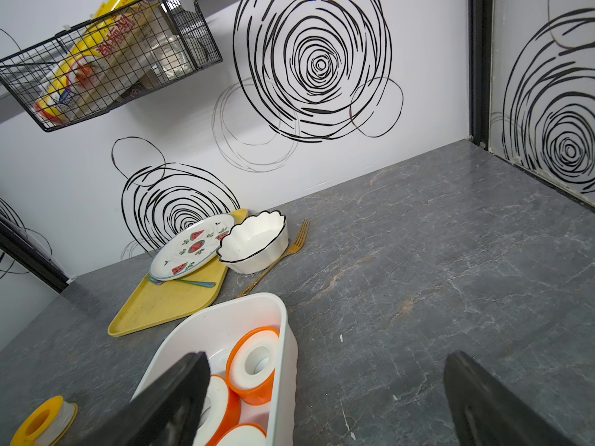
### Without moving the gripper, would the gold fork at (x=294, y=248) need to be moved left to get in line with it?
[A] No
[B] Yes
A

### Is the tool center point of the end effector to the right of the orange spool at (x=257, y=395)?
[A] Yes
[B] No
A

### As seen in the frame, should the orange spool at (x=257, y=395) be carried up or down to reach the gold fork at (x=294, y=248)?
[A] down
[B] up
B

### With respect to the camera, is the orange spool at (x=257, y=395) moved farther or closer when it's brought to the gold fork at (x=294, y=248)?
[A] closer
[B] farther
B

